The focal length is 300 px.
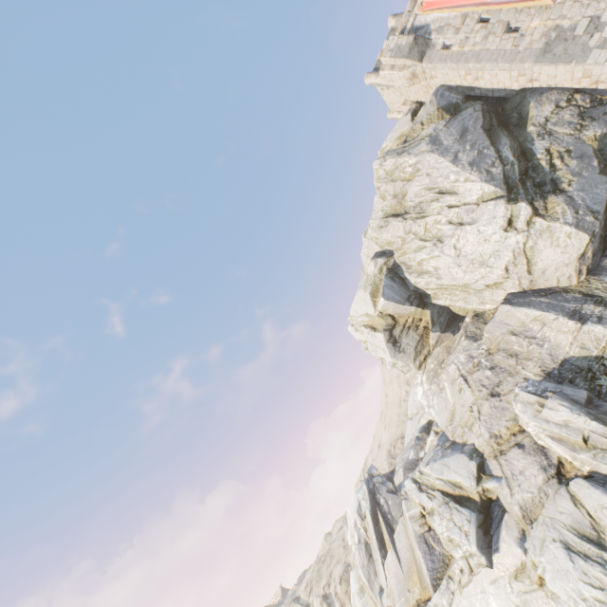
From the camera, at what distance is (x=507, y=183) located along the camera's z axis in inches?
639

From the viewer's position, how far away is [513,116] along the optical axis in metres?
18.4

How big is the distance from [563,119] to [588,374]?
1349 cm

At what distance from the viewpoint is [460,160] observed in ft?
58.3

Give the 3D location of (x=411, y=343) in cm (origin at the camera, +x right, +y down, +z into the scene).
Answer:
(829, 310, 2338)

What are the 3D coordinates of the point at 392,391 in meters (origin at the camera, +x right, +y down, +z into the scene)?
(17.49, 17.30, 59.84)

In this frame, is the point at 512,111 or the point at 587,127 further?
the point at 512,111

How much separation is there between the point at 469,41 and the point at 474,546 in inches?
1056

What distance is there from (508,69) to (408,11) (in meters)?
8.79

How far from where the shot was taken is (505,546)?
12.7 meters

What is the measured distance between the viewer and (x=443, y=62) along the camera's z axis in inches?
746

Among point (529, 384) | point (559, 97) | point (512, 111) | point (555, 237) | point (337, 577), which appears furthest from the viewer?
point (337, 577)

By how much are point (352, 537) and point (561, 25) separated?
1375 inches

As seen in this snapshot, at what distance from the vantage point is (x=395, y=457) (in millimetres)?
38125

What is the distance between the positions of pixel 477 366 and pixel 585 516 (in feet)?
26.3

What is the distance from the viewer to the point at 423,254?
2041 centimetres

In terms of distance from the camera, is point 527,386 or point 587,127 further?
point 587,127

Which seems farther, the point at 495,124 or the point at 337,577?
the point at 337,577

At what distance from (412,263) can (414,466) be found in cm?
1383

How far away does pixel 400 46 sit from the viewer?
2019 cm

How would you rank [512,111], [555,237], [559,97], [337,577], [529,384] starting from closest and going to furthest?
1. [529,384]
2. [555,237]
3. [559,97]
4. [512,111]
5. [337,577]

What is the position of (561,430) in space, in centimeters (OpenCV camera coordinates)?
(974, 477, 1144)

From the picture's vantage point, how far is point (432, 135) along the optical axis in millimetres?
19625
